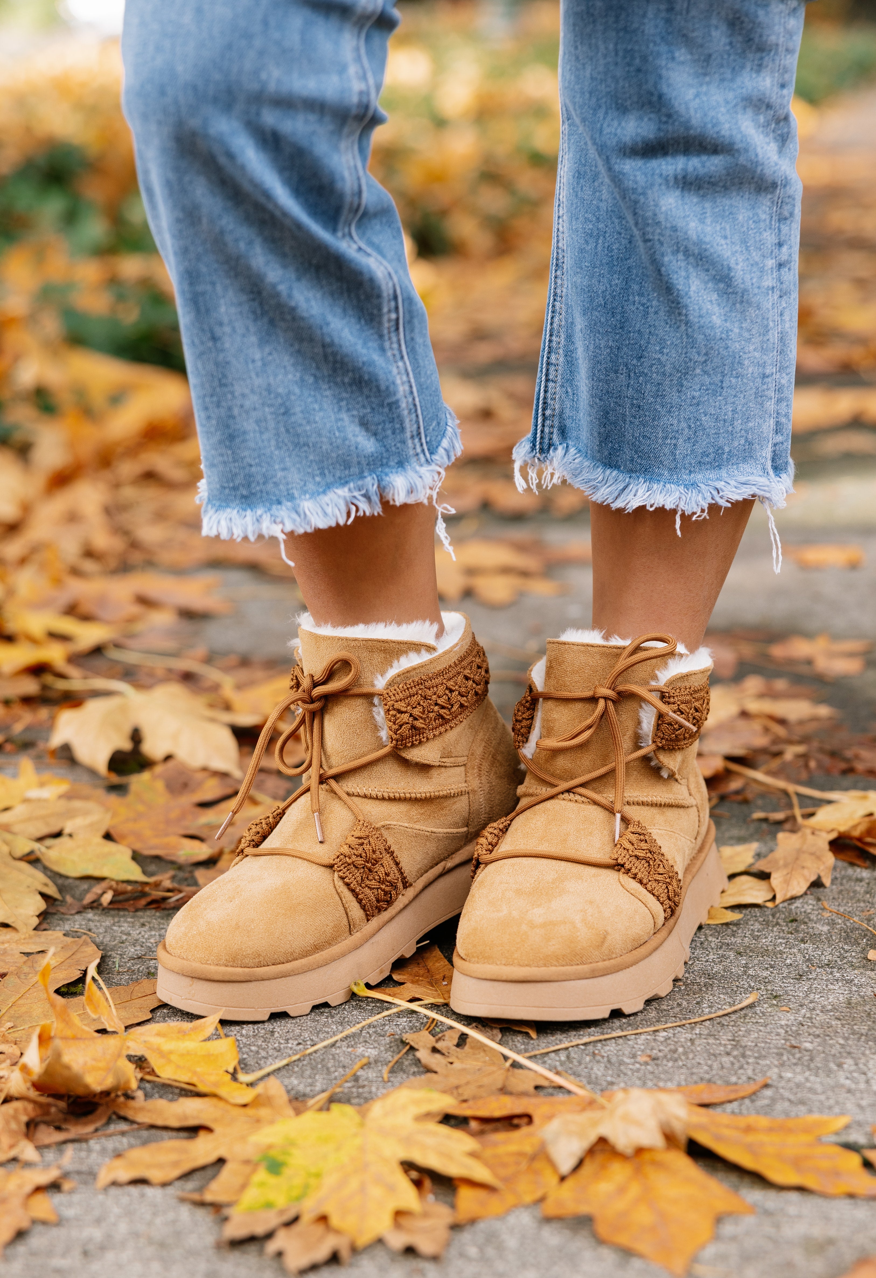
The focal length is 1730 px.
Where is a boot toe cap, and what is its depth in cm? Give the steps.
Location: (549, 916)
Edges: (462, 916), (654, 914)
Size in the image = √((654 − 462)² + (916 − 914)²) = 192 px
Physical size ≈ 8.7 cm
Depth = focal length × physical size / size in the image = 1730 × 8.7 / 192 = 78.4 cm
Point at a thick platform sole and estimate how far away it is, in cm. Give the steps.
Location: (328, 974)
Edges: (182, 1010), (463, 902)
Size in the image = √((463 − 182)² + (1010 − 902)²) = 301 px
Physical size ≈ 13.9 cm
Depth = focal length × physical size / size in the image = 1730 × 13.9 / 301 = 79.9 cm
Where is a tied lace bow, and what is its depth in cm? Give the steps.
Location: (591, 724)
Edges: (519, 813), (660, 634)
Size in the image = √((660 − 519)² + (813 − 634)²) = 228 px
Physical size ≈ 10.9 cm
Depth = focal length × physical size / size in the image = 1730 × 10.9 / 228 = 82.7 cm
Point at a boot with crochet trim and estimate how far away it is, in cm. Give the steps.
Location: (351, 823)
Edges: (231, 1015), (470, 628)
Size in the image = √((470 − 231)² + (1015 − 628)²) = 455 px
Physical size ≈ 21.8 cm
Depth = focal length × physical size / size in the image = 1730 × 21.8 / 455 = 82.9 cm
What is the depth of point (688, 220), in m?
0.781
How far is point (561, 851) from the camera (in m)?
0.810
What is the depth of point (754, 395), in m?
0.807
